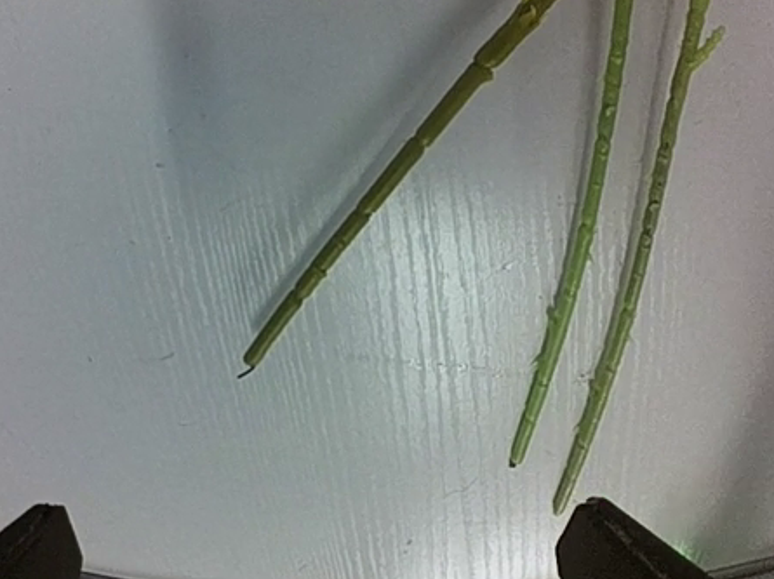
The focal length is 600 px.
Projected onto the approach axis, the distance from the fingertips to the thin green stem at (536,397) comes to 9.0 cm.
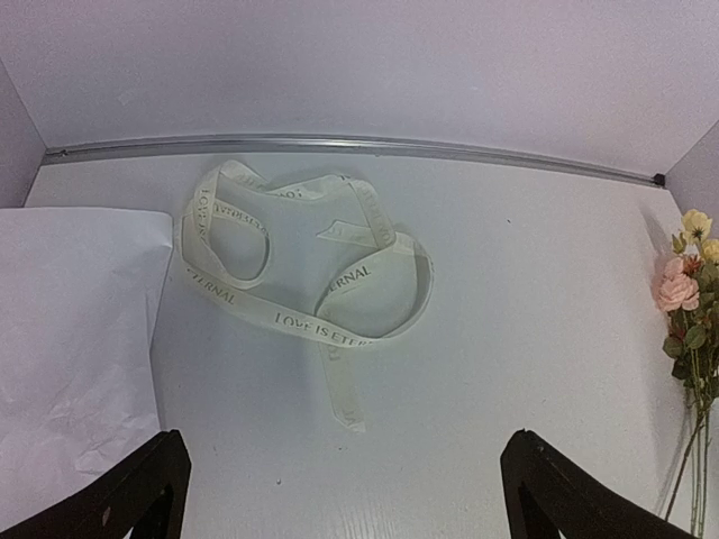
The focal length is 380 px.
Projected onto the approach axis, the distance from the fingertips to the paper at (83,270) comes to 24.8 cm.
